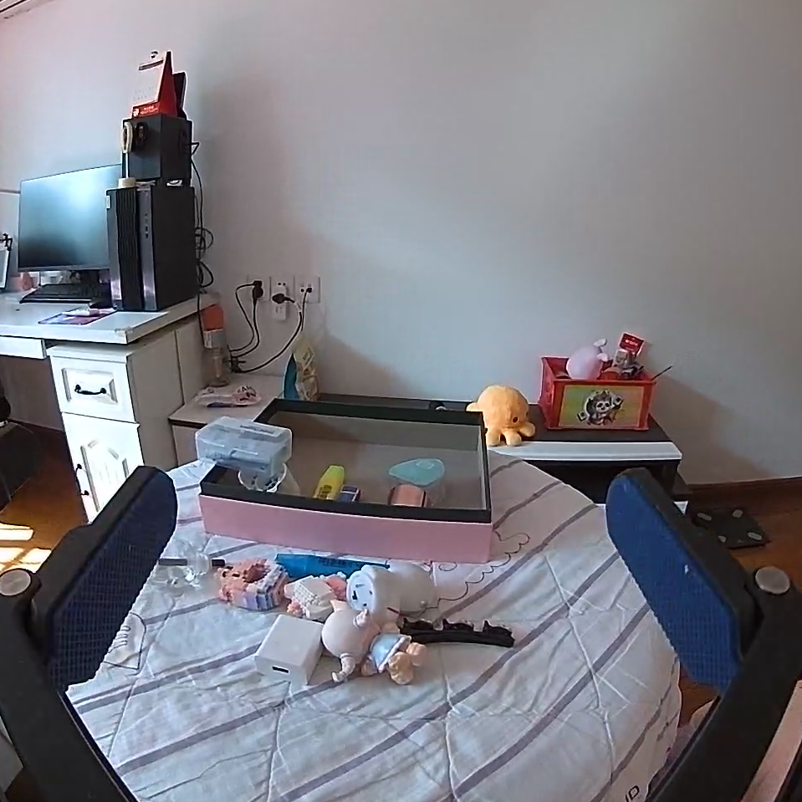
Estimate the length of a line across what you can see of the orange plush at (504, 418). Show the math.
Real span ≈ 18.8 cm
Opposite edges: (485, 388), (521, 445)
Span in the image = √((521 − 485)² + (445 − 388)²) = 67 px
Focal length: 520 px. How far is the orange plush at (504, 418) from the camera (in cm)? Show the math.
Distance from the camera = focal length × real span ÷ span in the image = 520 × 18.8 ÷ 67 = 145.9 cm
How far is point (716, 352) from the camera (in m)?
1.523
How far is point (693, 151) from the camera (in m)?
1.409
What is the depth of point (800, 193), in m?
1.368
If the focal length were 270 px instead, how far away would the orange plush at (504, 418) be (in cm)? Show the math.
Distance from the camera = focal length × real span ÷ span in the image = 270 × 18.8 ÷ 67 = 75.8 cm
